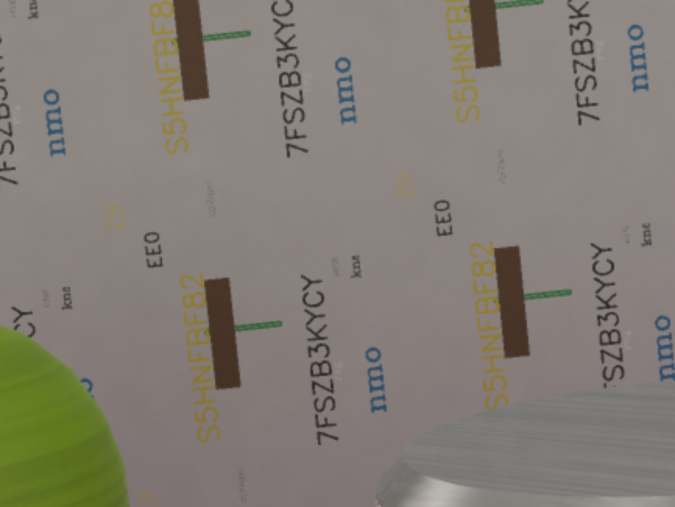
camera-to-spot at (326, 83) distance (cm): 39
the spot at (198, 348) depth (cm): 40
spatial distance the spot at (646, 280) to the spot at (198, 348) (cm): 9
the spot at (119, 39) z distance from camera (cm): 39
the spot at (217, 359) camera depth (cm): 40
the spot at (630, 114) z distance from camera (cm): 40
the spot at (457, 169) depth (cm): 40
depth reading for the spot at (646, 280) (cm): 40
